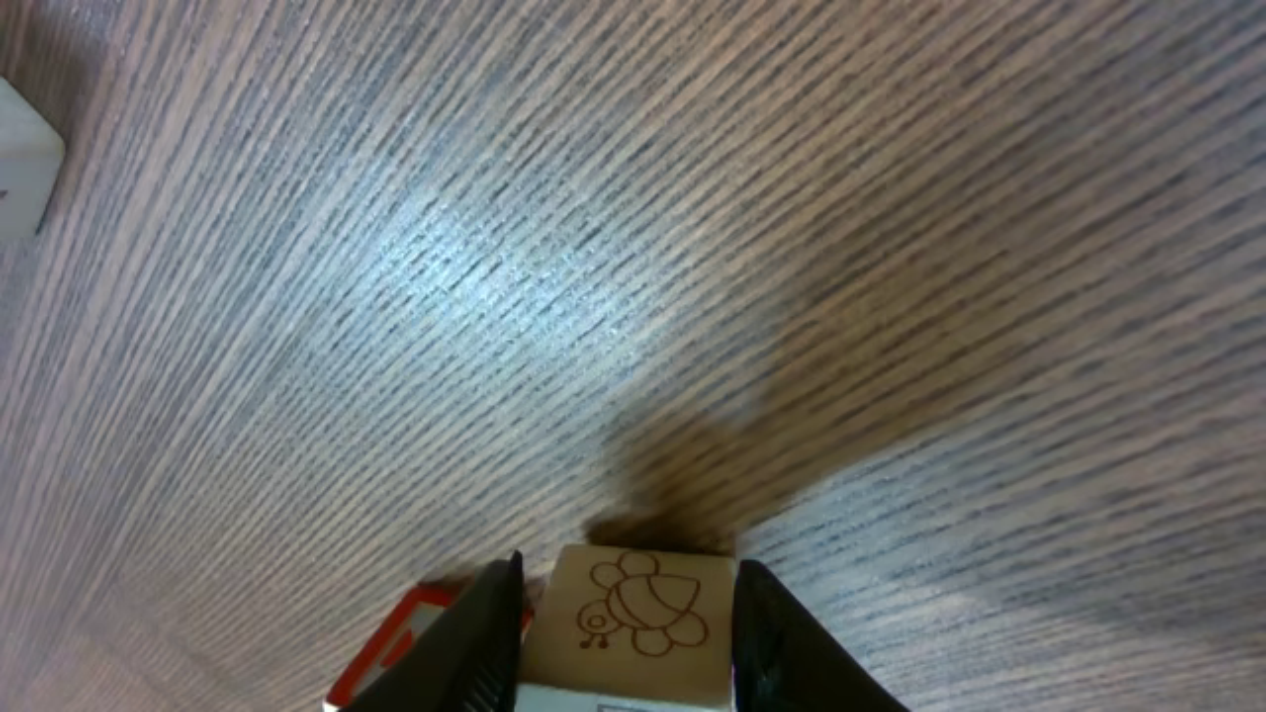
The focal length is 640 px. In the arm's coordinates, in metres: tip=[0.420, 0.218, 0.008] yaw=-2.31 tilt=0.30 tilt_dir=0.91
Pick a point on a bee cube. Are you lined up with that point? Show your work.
Bee cube: pixel (626, 645)
Where the gripper would land: (657, 513)
Gap right in the image ~ 0.001 m
Gap up in the image ~ -0.006 m
Image right, in the arm's axes = (cos(yaw), sin(yaw)) = (cos(-2.31), sin(-2.31)) = (-0.674, -0.739)
Image up, in the arm's axes = (-sin(yaw), cos(yaw)) = (0.739, -0.674)
Move = gap right * image right + gap up * image up = 0.001 * (-0.674, -0.739) + (-0.006) * (0.739, -0.674) = (-0.005, 0.003) m
New position = tip + move = (0.420, 0.218) + (-0.005, 0.003) = (0.415, 0.221) m
Length of the move = sqrt((-0.005)**2 + 0.003**2) = 0.006 m
Lined up (within 0.02 m)? 0.006 < 0.02, so yes
